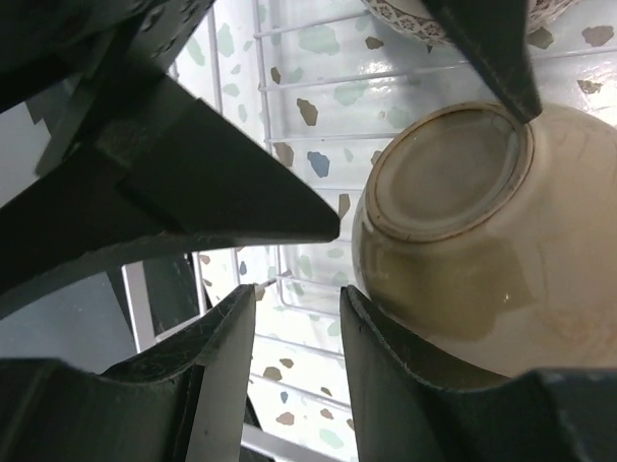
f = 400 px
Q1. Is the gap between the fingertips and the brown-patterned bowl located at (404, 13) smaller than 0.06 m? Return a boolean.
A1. false

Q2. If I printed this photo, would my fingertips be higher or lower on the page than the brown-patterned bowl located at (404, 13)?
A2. lower

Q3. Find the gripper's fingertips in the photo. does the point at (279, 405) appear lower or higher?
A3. lower

